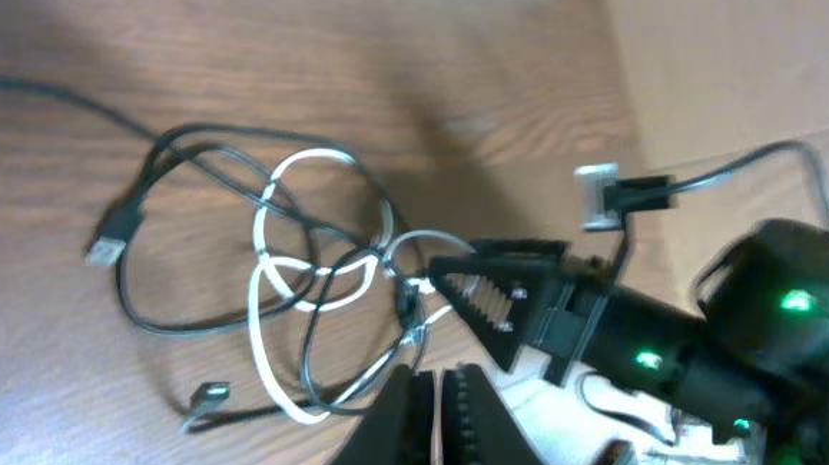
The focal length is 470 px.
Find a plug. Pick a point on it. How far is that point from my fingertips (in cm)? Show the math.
Where the fingertips would meet: at (434, 391), depth ≈ 9.5 cm
Plug: at (122, 221), depth ≈ 25.3 cm
Forward = object depth − fingertip depth = 25.3 − 9.5 = 15.8 cm
Right of the fingertips ≈ -17.3 cm
Down from the fingertips ≈ -3.7 cm
Distance = √(forward² + right² + down²) = √(15.8² + (-17.3)² + (-3.7)²) = 23.7 cm
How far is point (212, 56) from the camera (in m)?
0.306
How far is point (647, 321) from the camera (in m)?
0.261
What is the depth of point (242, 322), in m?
0.293
